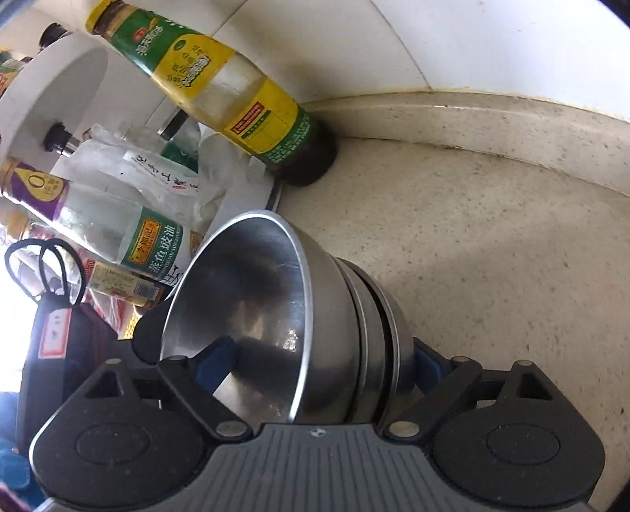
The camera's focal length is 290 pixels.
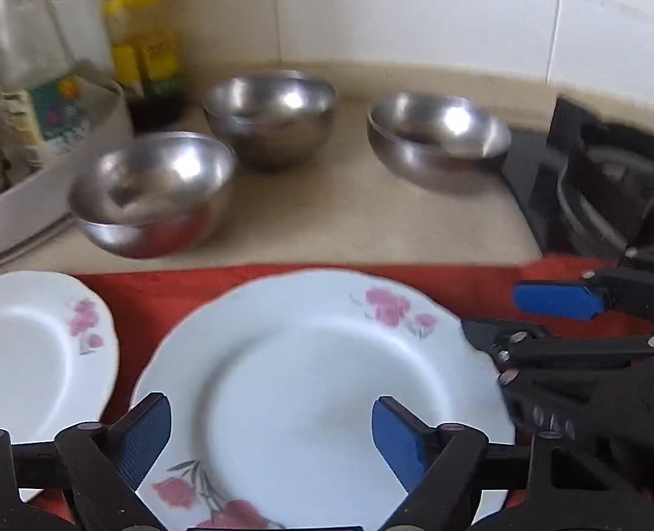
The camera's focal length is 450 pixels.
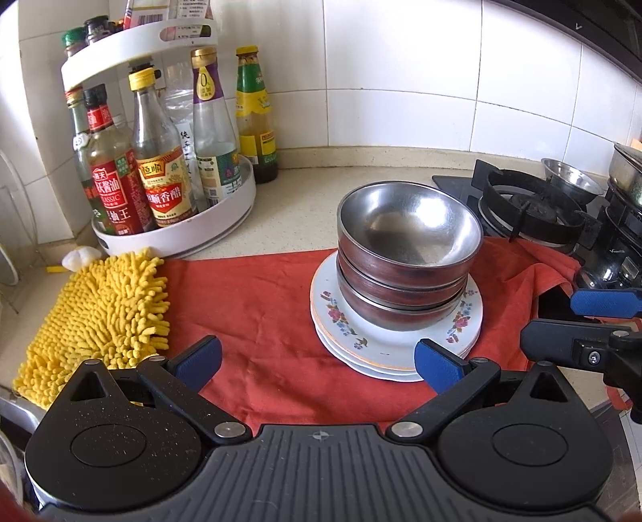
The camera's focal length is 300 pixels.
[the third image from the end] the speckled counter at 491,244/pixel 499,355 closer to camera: pixel 499,355
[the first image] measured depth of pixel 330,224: 0.242m
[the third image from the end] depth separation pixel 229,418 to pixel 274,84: 0.151m
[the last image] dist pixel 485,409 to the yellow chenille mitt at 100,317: 0.339m
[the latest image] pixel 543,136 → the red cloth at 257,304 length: 0.818m
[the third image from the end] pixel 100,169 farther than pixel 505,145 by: 0.060m
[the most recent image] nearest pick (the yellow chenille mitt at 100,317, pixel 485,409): pixel 485,409
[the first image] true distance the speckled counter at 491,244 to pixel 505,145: 0.067m
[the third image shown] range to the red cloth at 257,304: 0.290m
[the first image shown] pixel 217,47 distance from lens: 0.166m
